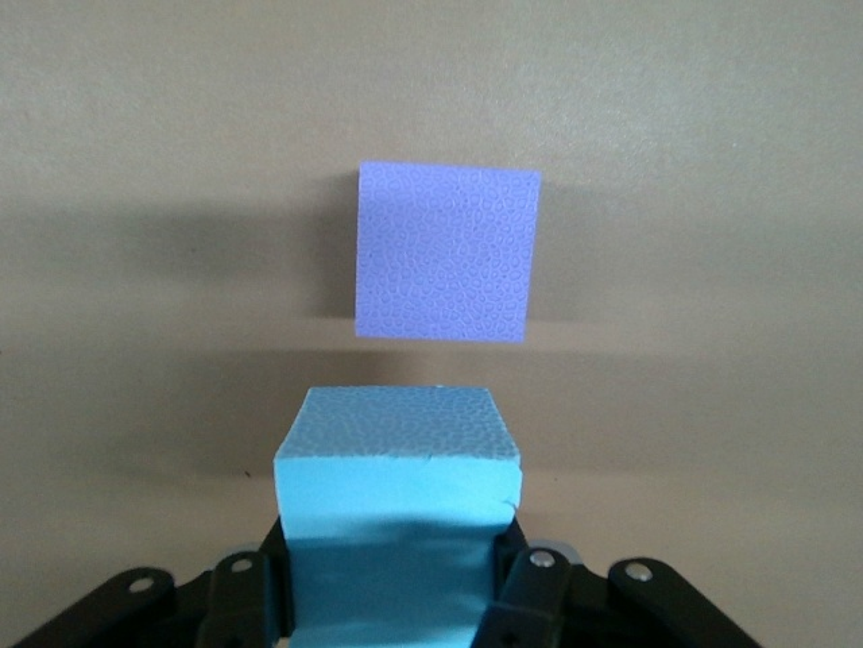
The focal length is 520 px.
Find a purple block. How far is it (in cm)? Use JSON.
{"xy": [447, 251], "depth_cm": 17.4}
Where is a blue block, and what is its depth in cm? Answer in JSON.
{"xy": [399, 466], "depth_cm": 11.9}
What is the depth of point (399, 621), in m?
0.13
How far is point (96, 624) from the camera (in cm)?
9.5
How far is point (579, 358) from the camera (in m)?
0.25
